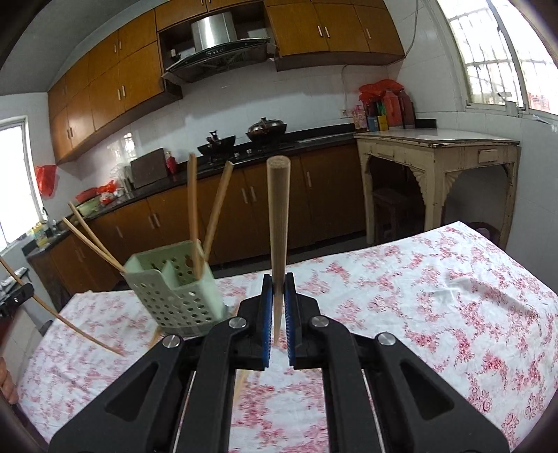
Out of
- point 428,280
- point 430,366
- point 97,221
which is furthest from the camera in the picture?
point 97,221

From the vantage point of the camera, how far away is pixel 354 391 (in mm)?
43

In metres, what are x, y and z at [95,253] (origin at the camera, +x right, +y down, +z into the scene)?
(-1.655, 0.247, 1.409)

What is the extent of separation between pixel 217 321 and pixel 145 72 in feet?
6.158

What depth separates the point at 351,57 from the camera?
4.358 feet

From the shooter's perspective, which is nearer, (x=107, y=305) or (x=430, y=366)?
(x=430, y=366)

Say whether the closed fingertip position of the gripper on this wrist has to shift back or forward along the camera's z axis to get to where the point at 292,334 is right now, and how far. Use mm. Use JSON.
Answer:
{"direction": "back", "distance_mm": 54}

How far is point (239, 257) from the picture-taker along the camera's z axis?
1.618 m

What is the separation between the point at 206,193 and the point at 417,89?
192.6 centimetres

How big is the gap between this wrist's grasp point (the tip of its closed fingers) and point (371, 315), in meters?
0.225

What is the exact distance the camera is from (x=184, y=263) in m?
0.318

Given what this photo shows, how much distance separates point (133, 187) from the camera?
5.968ft

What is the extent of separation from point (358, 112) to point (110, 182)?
2.574 metres

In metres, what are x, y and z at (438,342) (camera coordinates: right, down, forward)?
(0.213, 0.155, 0.195)

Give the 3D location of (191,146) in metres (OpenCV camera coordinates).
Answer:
(-0.805, -0.737, 1.770)

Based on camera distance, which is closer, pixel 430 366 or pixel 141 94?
pixel 430 366

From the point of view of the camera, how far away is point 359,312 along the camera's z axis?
293 mm

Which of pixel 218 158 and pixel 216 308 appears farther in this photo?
pixel 218 158

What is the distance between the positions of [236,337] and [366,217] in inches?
60.79

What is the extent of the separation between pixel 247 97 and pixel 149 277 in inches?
72.38

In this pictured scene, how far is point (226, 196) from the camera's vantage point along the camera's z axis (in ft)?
4.634

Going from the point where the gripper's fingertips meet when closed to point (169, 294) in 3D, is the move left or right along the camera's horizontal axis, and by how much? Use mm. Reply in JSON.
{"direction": "left", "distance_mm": 157}

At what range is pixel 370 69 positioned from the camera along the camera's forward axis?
5.071ft

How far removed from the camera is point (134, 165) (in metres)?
1.723

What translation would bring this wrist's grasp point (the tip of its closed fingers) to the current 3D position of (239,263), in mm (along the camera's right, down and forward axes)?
(-311, 263, 1545)

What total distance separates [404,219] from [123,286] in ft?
7.703

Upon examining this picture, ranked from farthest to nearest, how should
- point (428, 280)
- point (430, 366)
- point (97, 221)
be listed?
point (97, 221)
point (428, 280)
point (430, 366)
